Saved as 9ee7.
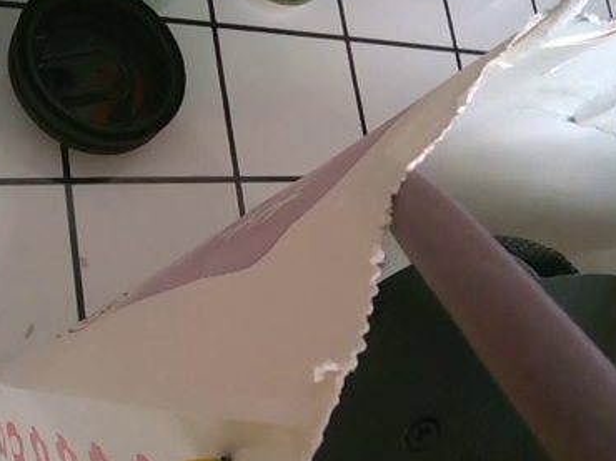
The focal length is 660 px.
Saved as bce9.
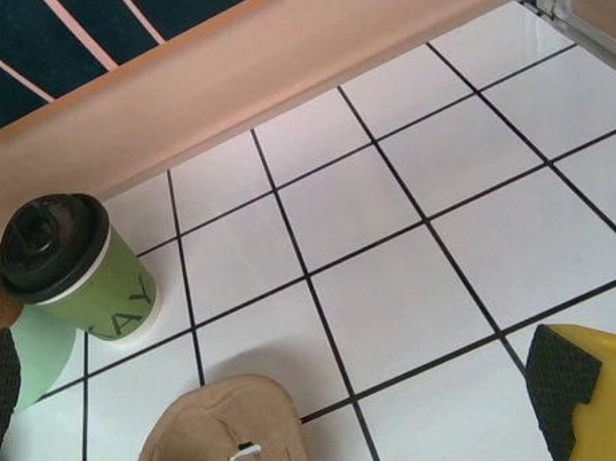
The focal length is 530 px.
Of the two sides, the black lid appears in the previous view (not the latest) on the left.
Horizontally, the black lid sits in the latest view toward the left.
